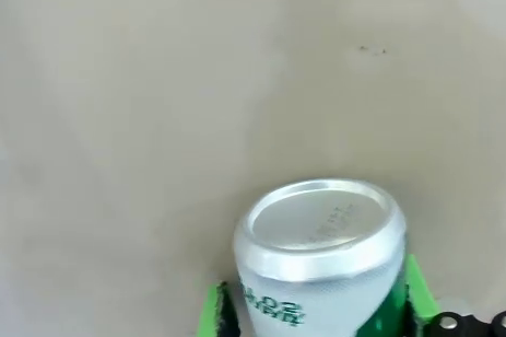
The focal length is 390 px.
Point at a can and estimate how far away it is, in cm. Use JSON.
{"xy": [319, 245], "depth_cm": 10.6}
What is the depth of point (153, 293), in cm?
16.2
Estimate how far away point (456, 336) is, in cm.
9.4
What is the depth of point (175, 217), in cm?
14.7
